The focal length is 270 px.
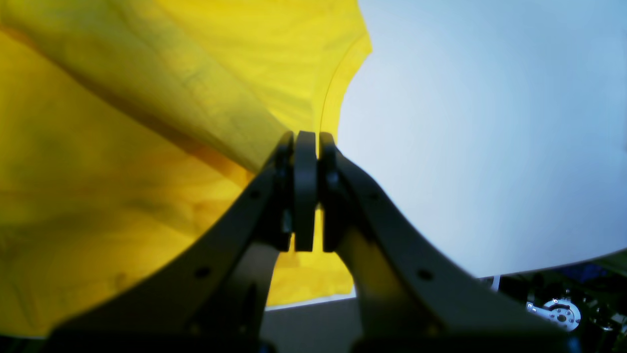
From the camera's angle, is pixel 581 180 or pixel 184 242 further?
pixel 581 180

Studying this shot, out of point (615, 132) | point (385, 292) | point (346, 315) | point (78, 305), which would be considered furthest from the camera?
point (615, 132)

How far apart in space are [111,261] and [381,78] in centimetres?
25.2

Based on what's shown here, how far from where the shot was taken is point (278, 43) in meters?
0.20

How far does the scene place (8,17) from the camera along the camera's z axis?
0.15 metres

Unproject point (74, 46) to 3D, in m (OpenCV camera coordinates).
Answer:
(-0.130, -0.071, 0.146)

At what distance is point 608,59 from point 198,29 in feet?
1.55

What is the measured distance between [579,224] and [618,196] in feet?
0.30

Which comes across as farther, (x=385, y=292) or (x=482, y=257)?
(x=482, y=257)

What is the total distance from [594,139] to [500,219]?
0.18 meters

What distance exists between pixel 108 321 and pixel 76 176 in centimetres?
18.4

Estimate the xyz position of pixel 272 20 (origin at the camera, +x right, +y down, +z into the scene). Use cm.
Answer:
(-3.0, -11.5, 20.1)

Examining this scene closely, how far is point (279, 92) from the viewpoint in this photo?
211 mm

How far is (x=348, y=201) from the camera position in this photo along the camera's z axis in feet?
0.27

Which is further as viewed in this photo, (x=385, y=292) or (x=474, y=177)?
(x=474, y=177)

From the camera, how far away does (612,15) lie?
32.4 cm

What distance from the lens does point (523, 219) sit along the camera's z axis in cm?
33.2

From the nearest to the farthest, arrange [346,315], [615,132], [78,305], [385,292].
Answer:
1. [385,292]
2. [78,305]
3. [346,315]
4. [615,132]

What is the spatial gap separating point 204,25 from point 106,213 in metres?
0.15

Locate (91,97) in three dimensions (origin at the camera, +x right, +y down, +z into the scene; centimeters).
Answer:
(-14.3, -5.1, 17.4)

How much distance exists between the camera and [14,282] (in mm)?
176

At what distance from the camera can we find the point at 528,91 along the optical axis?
0.977 ft

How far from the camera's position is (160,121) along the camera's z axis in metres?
0.19
